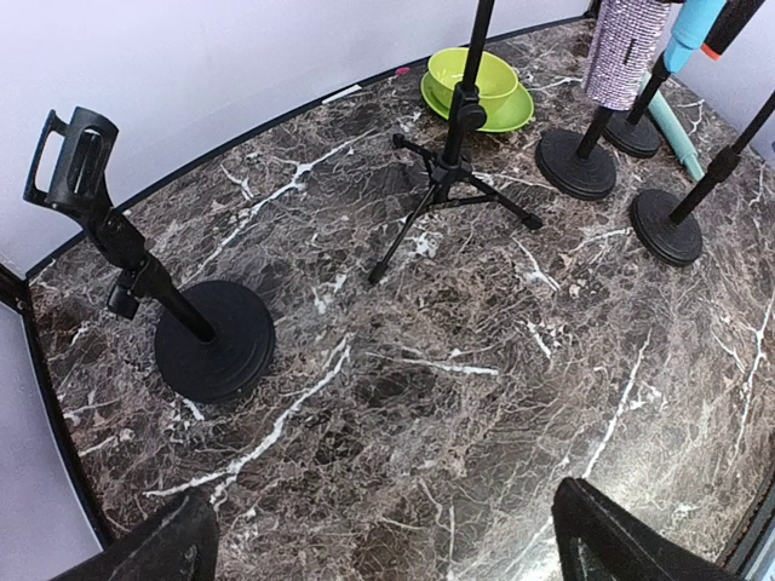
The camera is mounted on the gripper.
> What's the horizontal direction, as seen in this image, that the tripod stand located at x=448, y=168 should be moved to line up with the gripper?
left
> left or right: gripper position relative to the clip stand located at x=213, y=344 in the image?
right
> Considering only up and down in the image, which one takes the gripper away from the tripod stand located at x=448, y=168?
down
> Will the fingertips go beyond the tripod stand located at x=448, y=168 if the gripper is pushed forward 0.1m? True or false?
false
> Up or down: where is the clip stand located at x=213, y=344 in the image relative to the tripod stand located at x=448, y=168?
down
